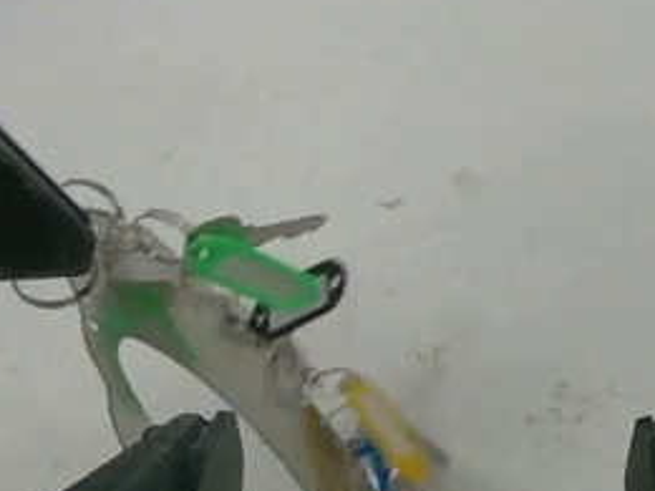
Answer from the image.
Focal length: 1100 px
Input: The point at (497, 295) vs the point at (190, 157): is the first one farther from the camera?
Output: no
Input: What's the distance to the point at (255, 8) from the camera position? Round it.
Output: ~27 inches
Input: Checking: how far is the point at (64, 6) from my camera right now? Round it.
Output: ~31 inches
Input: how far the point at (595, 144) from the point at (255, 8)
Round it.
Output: ~11 inches
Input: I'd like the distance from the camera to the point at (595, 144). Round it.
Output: ~19 inches
